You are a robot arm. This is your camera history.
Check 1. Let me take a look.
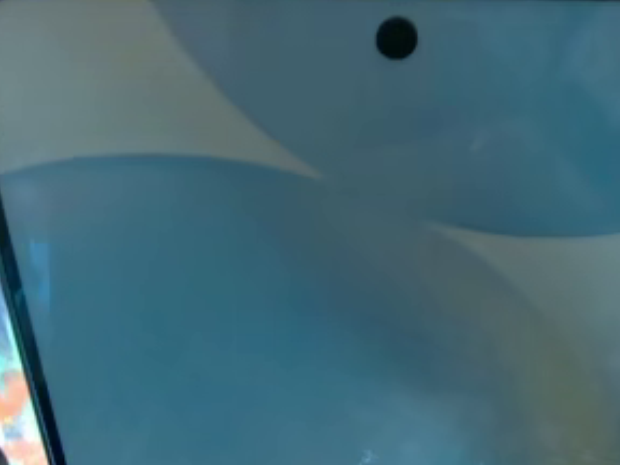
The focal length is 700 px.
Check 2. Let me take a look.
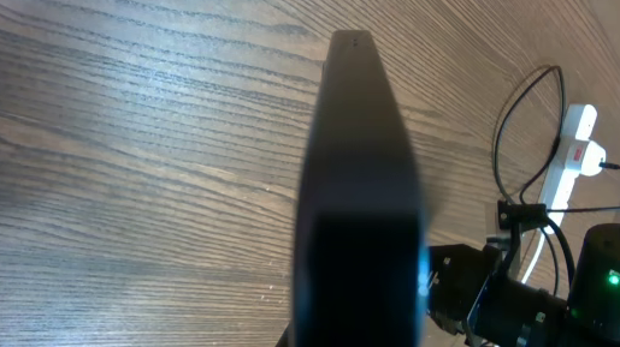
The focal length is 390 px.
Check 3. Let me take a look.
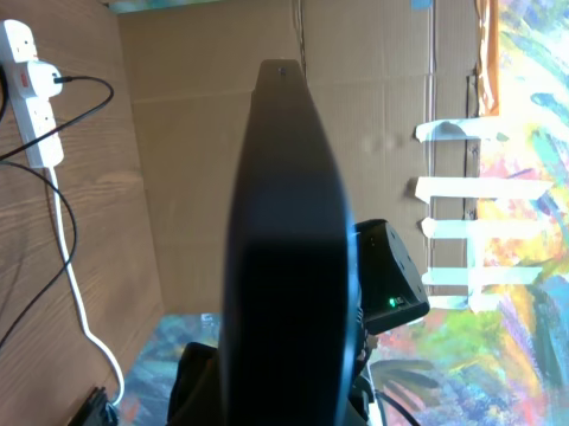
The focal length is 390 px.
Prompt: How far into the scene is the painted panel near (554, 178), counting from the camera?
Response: 102.1 centimeters or so.

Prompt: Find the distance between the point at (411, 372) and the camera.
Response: It's about 114.7 centimeters away.

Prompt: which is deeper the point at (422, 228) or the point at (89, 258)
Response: Looks like the point at (422, 228).

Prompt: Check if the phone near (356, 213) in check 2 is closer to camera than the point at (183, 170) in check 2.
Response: yes

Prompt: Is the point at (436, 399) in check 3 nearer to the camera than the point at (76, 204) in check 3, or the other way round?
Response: The point at (76, 204) in check 3.

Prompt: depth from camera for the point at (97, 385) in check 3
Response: Around 69.1 centimeters.

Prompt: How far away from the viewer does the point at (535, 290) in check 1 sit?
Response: Roughly 6.8 centimeters from the viewpoint.

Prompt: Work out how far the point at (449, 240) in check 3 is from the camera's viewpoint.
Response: Depth: 105.6 centimeters.

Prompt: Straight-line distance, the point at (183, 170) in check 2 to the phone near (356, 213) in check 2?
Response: I'd say 23.6 centimeters.

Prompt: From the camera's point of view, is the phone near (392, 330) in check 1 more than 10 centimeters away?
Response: no

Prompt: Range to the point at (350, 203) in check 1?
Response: The point at (350, 203) in check 1 sits about 6.6 centimeters away.

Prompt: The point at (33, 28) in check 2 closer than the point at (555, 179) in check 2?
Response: yes

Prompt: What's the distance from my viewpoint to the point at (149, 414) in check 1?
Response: It's roughly 7.7 centimeters from the lens.

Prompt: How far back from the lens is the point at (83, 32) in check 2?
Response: Depth: 21.9 centimeters.

